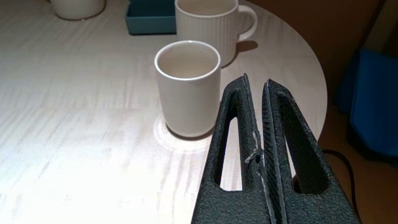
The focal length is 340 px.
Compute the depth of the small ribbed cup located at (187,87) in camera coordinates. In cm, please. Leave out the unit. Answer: 33.4
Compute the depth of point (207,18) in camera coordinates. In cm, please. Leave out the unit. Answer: 43.9
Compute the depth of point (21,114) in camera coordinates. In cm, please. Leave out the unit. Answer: 46.3
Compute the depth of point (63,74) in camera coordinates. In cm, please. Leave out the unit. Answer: 52.2
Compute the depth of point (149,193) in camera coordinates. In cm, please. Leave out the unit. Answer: 36.4
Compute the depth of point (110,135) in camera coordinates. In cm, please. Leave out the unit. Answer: 42.8
